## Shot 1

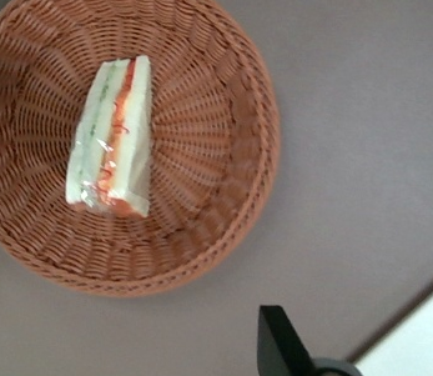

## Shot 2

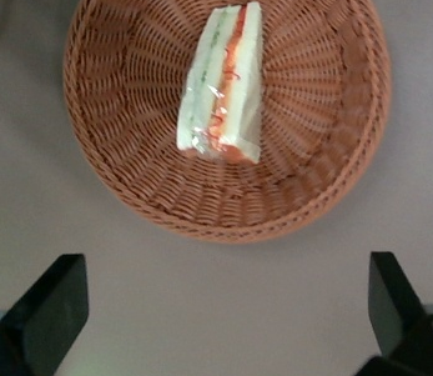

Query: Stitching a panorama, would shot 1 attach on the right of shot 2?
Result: yes
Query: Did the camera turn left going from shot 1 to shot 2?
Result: yes
